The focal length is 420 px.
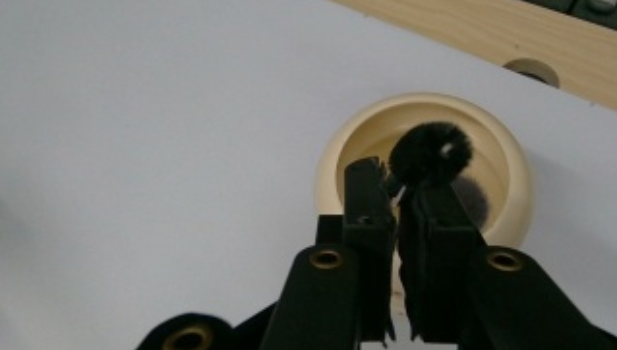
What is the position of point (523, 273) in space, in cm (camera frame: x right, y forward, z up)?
(3.6, 6.8, -1.7)

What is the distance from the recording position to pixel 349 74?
0.340 m

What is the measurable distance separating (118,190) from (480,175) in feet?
0.898

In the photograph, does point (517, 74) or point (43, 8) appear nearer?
point (517, 74)

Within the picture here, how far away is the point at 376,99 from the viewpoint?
0.323 metres

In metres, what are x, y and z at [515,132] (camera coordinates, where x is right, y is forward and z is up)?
(0.148, 0.286, 0.030)

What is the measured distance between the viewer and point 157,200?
0.333m

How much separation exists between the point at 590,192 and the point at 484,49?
15.7 centimetres

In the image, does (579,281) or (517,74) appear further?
(517,74)

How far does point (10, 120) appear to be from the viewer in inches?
16.26

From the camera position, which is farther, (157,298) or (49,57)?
(49,57)

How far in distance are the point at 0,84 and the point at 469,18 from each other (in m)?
0.460

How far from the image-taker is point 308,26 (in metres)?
0.375

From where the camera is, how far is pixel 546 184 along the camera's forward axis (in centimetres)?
26.5

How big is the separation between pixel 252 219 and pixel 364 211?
225 millimetres

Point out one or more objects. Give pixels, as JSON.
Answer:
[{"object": "slim black fuzzy-tipped stick", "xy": [430, 153]}]

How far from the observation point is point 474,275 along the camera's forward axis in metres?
0.069

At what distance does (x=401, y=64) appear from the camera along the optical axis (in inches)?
13.08
